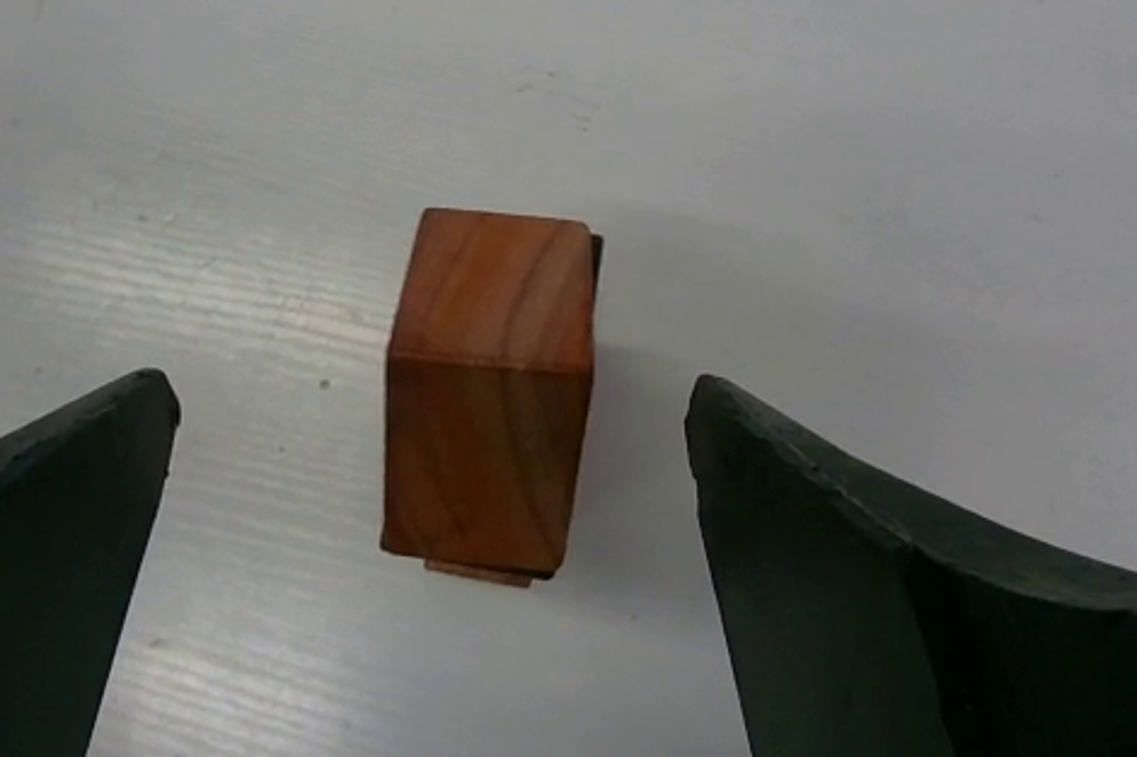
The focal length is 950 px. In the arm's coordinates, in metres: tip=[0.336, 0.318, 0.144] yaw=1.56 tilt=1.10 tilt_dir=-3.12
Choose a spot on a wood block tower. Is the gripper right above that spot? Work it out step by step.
Wood block tower: pixel (489, 455)
Going straight down, the gripper lands at: (425, 397)
Offset right in the picture ≈ 0.010 m
Offset up in the picture ≈ -0.009 m
Picture right, in the arm's axes = (cos(yaw), sin(yaw)) = (cos(1.56), sin(1.56)) = (0.011, 1.000)
Picture up, in the arm's axes = (-sin(yaw), cos(yaw)) = (-1.000, 0.011)
Move = offset right × picture right + offset up × picture up = 0.010 × (0.011, 1.000) + (-0.009) × (-1.000, 0.011) = (0.009, 0.010) m
New position = tip + move = (0.336, 0.318) + (0.009, 0.010) = (0.345, 0.328) m
Distance to move = √(0.009² + 0.010²) = 0.013 m
Lined up (within 0.02 m)? 0.013 < 0.02, so yes
